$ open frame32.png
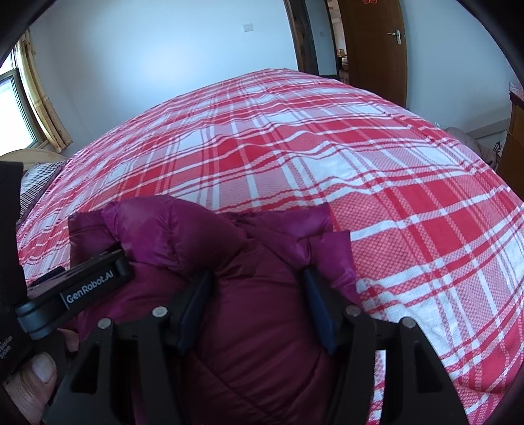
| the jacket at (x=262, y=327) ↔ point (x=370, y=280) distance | 70 mm |
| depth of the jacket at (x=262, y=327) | 91 mm |
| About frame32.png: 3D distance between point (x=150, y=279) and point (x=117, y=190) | 254 mm |
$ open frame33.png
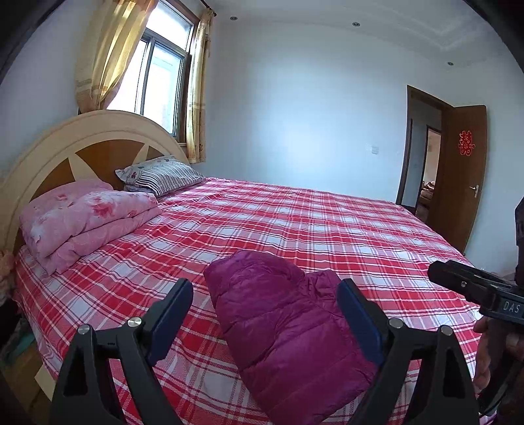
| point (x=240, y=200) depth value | 1061 mm |
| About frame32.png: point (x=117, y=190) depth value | 271 mm |
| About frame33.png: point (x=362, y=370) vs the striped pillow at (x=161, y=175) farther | the striped pillow at (x=161, y=175) |
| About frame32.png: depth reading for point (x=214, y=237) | 110 mm |
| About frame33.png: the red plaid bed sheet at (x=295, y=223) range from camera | 818 mm |
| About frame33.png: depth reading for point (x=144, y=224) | 673 mm |
